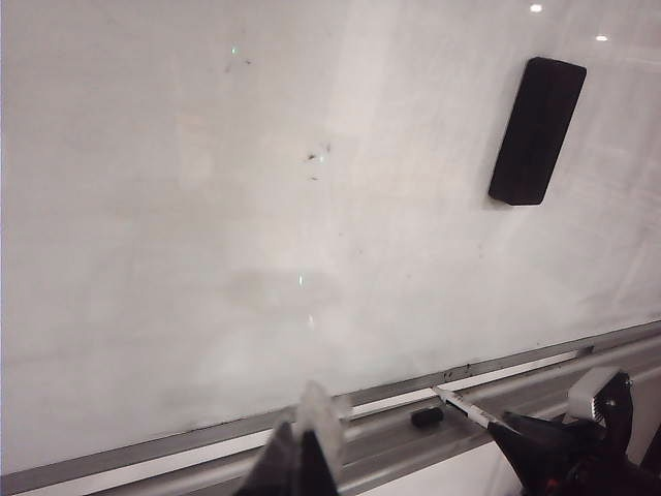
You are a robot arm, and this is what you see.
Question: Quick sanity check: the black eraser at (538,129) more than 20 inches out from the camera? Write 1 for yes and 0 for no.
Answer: 0

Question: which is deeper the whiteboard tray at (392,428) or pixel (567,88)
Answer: the whiteboard tray at (392,428)

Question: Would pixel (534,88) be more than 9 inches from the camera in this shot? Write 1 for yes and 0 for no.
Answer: 1

